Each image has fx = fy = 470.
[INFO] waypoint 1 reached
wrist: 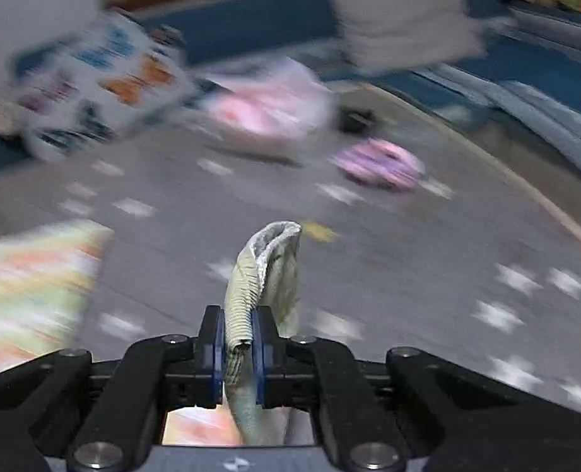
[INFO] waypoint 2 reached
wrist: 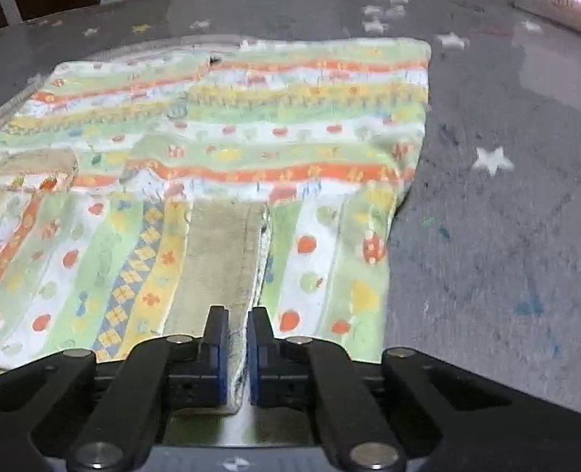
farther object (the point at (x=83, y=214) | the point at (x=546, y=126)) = The point at (x=546, y=126)
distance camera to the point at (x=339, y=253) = 18.3 centimetres
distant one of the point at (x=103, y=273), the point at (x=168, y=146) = The point at (x=168, y=146)
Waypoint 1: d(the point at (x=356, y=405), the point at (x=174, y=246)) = 31.2 centimetres
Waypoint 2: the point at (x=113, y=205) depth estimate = 21.8 centimetres
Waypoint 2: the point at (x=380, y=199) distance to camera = 20.0 centimetres
